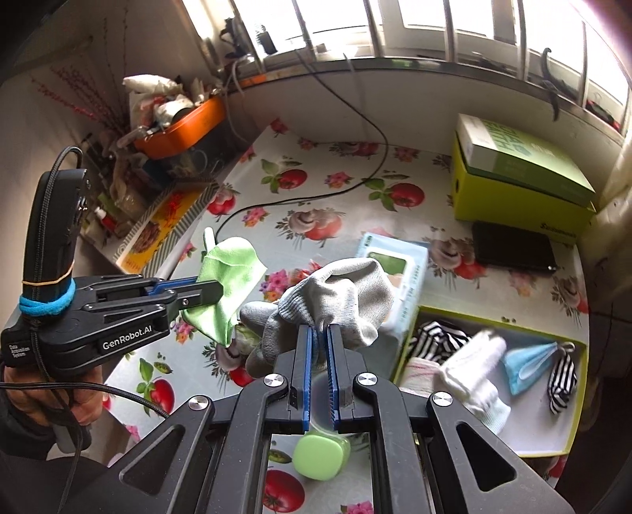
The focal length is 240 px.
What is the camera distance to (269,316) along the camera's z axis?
13.5 centimetres

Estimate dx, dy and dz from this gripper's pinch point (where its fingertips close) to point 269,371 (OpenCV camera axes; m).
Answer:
(-0.029, 0.026, 0.007)

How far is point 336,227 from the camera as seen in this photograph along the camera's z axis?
0.402 metres

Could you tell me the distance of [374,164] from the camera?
1.559ft

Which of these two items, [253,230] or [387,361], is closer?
[387,361]

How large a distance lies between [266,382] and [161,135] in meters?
0.623

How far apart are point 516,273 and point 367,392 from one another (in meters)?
0.354

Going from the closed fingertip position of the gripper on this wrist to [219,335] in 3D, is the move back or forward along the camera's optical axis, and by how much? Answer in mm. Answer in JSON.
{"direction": "forward", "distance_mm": 48}

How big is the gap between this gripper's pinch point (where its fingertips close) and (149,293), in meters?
0.131

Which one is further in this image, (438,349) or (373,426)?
(438,349)

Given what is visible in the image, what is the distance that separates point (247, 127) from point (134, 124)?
349 millimetres

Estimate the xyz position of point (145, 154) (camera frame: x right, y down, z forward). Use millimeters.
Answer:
(-506, -338, 532)

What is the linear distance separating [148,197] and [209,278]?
69.4cm

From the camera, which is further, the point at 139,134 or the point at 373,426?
the point at 139,134

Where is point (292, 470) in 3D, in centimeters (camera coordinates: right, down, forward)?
(-2.9, 24.7, 22.0)

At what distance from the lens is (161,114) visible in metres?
0.422

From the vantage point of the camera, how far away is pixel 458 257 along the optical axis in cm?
31.8

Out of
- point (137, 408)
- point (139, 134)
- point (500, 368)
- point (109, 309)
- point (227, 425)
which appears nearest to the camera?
point (227, 425)

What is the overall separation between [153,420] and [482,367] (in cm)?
48.9

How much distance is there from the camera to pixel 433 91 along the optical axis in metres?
0.325

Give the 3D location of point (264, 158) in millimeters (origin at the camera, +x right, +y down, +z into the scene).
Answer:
(-121, -259, 525)

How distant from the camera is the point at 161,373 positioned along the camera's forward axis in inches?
13.12

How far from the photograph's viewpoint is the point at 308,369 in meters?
0.088

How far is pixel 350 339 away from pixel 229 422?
7.5 centimetres

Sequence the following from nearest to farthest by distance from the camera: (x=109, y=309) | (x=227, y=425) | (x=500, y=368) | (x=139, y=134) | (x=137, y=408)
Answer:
(x=227, y=425) < (x=109, y=309) < (x=500, y=368) < (x=137, y=408) < (x=139, y=134)

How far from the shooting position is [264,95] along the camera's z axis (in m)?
0.478

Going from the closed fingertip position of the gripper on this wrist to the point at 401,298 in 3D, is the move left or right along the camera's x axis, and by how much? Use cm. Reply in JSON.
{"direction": "right", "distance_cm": 9.0}
